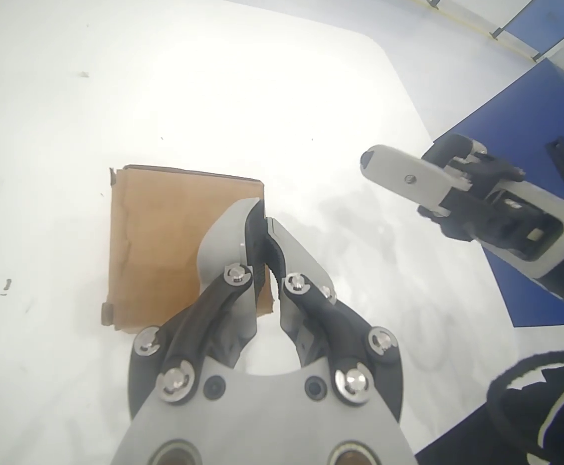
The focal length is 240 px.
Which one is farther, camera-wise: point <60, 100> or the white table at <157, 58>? The more distant is the white table at <157, 58>.
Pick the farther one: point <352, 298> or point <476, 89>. The farther one is point <476, 89>.
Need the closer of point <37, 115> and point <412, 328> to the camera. I'd say point <37, 115>.
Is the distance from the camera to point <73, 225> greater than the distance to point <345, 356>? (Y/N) Y
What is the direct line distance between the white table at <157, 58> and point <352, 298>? ~342 millimetres
